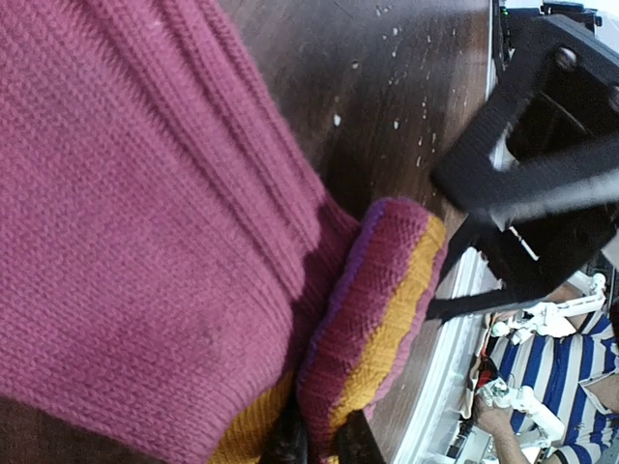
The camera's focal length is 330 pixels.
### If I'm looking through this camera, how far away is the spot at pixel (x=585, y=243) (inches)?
4.2 in

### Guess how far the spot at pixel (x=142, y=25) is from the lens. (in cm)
3.7 cm

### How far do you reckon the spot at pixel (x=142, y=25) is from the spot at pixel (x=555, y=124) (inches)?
5.3 in

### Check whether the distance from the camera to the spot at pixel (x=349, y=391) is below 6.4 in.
yes

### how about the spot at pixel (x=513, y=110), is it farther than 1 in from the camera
yes

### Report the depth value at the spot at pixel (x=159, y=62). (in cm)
4.2 cm

